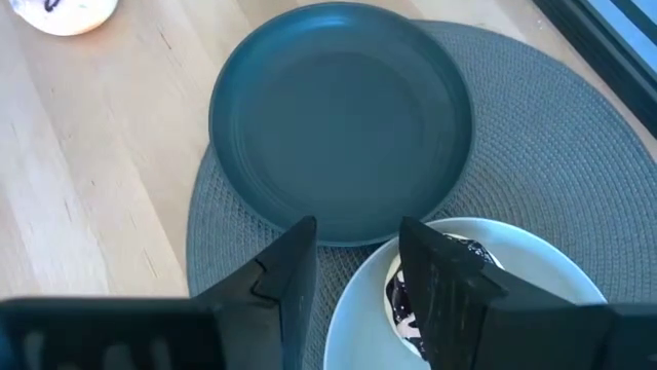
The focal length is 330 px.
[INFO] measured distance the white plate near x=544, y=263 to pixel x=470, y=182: 7.6 centimetres
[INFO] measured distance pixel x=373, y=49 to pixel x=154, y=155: 20.1 centimetres
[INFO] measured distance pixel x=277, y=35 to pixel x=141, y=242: 19.4 centimetres
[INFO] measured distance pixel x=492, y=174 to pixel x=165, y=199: 25.9 centimetres
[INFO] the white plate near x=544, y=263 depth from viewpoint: 23.0 centimetres
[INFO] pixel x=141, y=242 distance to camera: 24.9 centimetres
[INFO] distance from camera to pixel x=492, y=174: 26.4 centimetres
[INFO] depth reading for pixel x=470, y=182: 26.2 centimetres
